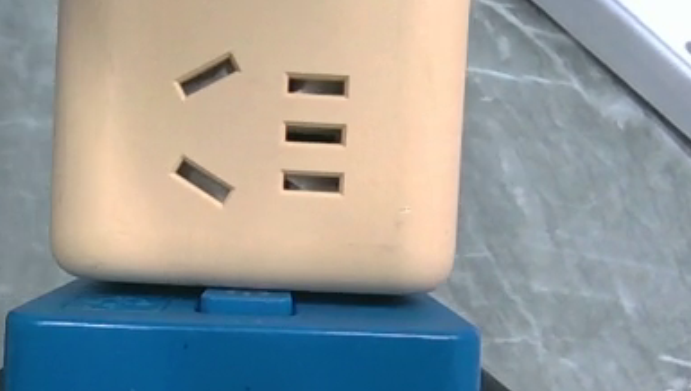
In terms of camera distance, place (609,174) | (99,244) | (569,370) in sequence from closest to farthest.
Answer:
(99,244) → (569,370) → (609,174)

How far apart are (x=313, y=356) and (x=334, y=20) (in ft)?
0.143

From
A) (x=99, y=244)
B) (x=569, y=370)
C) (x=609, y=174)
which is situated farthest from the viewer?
(x=609, y=174)

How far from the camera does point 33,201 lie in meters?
0.254

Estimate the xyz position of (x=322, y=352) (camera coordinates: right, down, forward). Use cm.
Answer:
(-0.3, 1.9, 9.2)

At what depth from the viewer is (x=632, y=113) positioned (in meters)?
0.327

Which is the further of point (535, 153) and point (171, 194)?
point (535, 153)

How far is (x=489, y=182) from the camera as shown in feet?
0.992

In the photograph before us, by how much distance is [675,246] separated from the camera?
12.56 inches

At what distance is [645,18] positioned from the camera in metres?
0.299

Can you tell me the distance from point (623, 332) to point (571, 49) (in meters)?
0.114

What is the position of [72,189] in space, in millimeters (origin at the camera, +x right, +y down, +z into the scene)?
(-36, -1, 101)

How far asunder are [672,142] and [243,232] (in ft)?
0.889

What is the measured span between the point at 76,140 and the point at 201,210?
0.75 inches

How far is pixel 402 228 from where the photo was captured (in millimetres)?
104

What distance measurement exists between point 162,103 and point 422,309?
0.146 ft

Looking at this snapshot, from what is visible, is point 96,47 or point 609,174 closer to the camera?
point 96,47

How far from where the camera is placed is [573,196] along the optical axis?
1.021ft

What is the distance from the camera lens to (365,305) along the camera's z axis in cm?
10.7

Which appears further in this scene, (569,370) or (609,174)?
(609,174)

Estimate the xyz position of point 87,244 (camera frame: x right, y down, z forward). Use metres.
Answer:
(-0.034, 0.007, 0.100)

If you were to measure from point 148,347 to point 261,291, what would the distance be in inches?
0.78

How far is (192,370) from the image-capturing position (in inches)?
3.54
